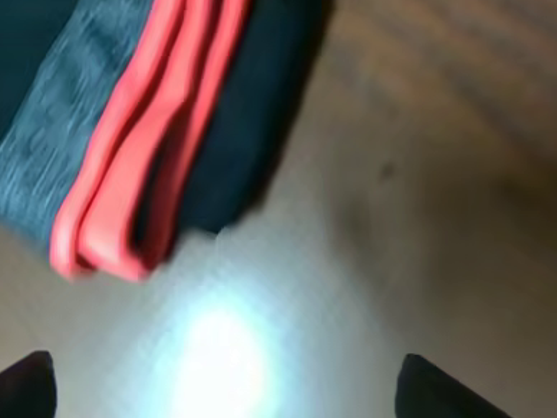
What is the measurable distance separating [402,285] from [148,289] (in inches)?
3.87

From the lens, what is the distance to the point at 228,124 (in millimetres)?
158

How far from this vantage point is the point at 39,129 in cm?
15.3

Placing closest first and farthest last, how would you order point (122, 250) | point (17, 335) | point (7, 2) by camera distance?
1. point (122, 250)
2. point (7, 2)
3. point (17, 335)

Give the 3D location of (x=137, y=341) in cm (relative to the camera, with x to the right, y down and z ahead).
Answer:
(-5.9, 5.5, 18.7)

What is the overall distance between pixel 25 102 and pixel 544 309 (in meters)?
0.184

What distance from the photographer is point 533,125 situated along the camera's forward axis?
5.99 inches

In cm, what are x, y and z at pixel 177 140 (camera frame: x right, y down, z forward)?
(-3.4, -2.3, 15.4)

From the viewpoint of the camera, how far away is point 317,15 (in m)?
0.168

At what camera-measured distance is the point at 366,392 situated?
16.4 centimetres

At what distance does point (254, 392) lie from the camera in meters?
0.174

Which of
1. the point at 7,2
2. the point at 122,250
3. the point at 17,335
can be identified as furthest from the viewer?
the point at 17,335

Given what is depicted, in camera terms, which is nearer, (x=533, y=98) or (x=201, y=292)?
(x=533, y=98)

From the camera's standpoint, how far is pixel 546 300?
0.150 m

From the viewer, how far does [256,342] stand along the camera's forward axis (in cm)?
17.4

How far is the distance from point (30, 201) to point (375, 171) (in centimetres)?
11.9

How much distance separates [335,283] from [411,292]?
0.99 inches

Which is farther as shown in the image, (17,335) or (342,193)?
(17,335)

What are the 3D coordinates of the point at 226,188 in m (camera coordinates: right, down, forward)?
(-0.019, -0.007, 0.162)

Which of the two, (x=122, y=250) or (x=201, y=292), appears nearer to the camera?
(x=122, y=250)

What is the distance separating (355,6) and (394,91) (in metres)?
0.033

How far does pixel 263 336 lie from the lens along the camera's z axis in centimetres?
17.3
